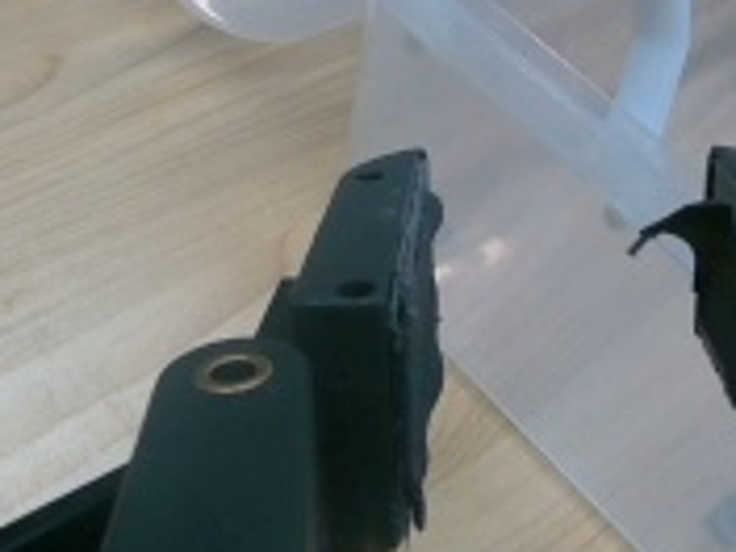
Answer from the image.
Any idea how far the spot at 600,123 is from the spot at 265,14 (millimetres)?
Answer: 169
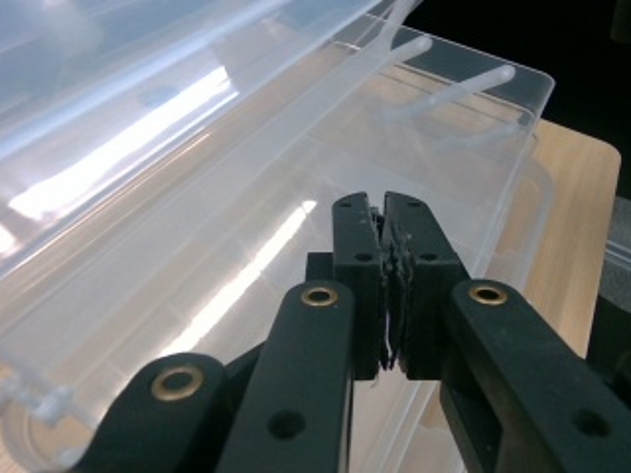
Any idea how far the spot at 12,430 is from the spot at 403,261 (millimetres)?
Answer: 192
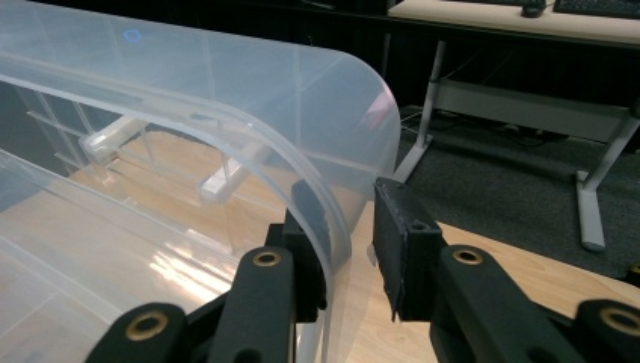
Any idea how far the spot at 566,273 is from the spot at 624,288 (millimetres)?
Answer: 55
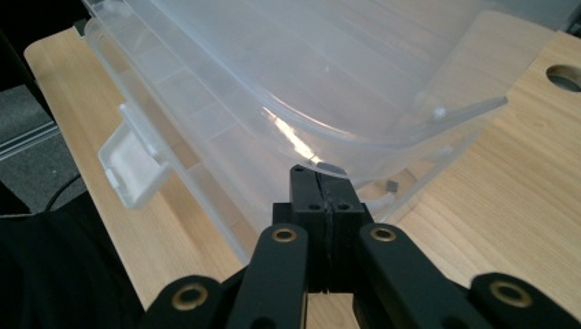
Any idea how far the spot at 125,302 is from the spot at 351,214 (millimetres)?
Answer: 306
